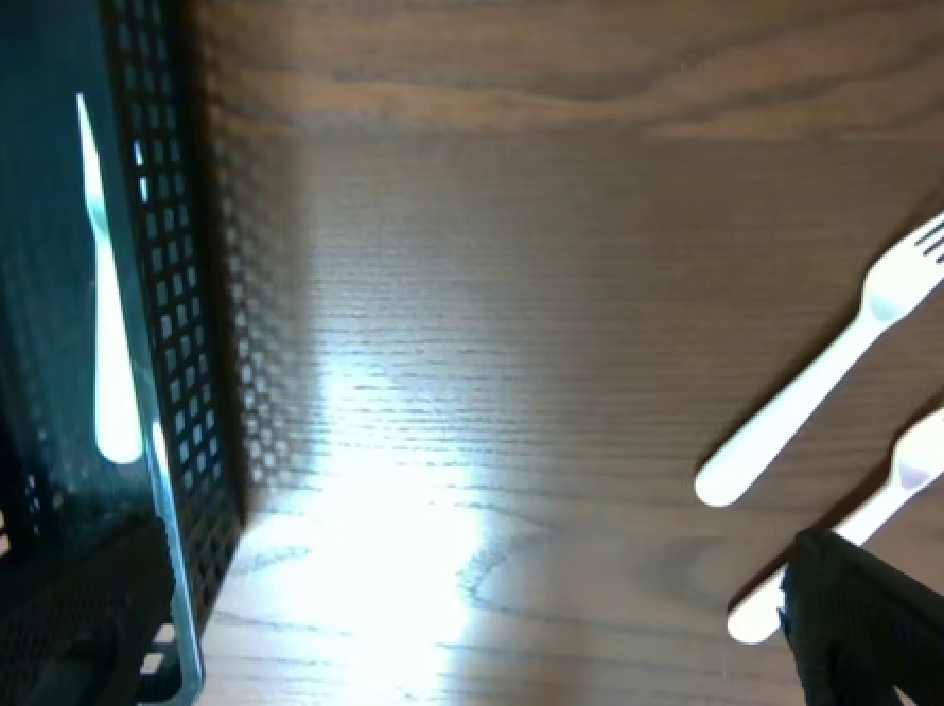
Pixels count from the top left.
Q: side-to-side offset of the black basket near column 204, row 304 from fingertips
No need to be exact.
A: 111 mm to the left
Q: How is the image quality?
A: Slightly blurry, with bright glare.
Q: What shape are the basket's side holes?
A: The holes are roughly square.
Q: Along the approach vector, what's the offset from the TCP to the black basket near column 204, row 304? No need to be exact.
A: 189 mm
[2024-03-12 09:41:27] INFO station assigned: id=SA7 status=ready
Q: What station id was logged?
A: The logged station id is SA7.
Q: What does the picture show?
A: White cutlery lies on a brown wood-grain surface beside a dark basket holding a white knife, with dark gripper parts at the lower edges.
